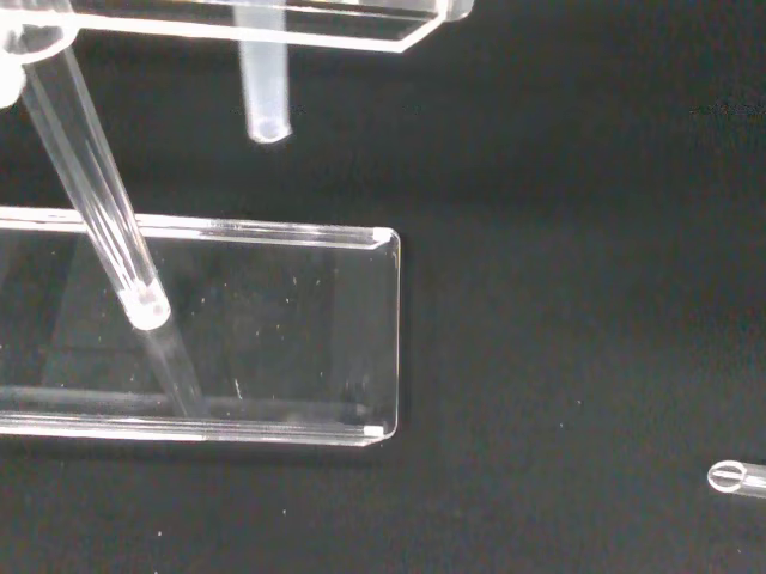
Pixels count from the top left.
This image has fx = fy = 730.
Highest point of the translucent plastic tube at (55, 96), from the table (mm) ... 133
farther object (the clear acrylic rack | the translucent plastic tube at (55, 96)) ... clear acrylic rack
